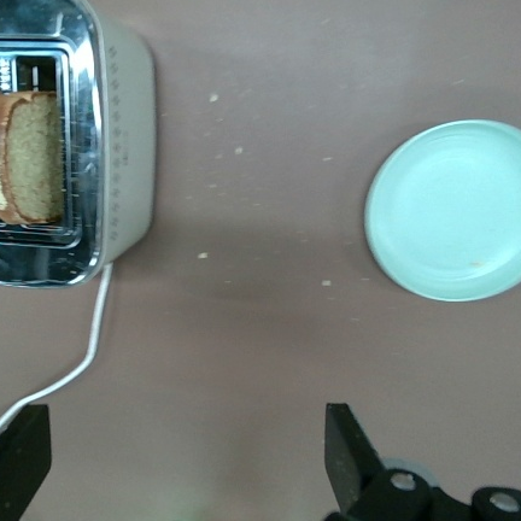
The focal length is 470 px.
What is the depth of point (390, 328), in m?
0.558
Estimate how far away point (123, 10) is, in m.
0.517
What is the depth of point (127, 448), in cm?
64.3
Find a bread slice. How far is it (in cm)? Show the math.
Pixel: (23, 128)
Edge pixels: (20, 92), (25, 222)
Size in pixels = sqrt((25 - 20)^2 + (222 - 92)^2) = 130 px
Physical size ≈ 10.0 cm
Distance from the camera = focal length * physical size / size in pixels = 470 * 10.0 / 130 = 36.2 cm
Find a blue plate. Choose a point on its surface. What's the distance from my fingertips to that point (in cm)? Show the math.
Where the fingertips would meet: pixel (189, 413), depth ≈ 16.4 cm
Blue plate: pixel (464, 210), depth ≈ 51.0 cm
Forward = object depth - fingertip depth = 51.0 - 16.4 = 34.6 cm
Right of the fingertips ≈ 28.1 cm
Down from the fingertips ≈ -9.1 cm
Distance = sqrt(forward^2 + right^2 + down^2) = sqrt(34.6^2 + 28.1^2 + (-9.1)^2) = 45.5 cm
